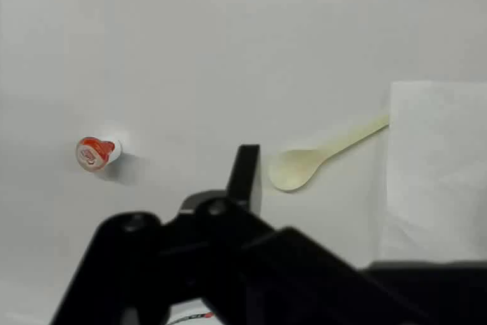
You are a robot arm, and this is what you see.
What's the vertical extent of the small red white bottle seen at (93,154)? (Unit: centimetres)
3.2

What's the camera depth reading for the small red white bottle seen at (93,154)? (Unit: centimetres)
44.8

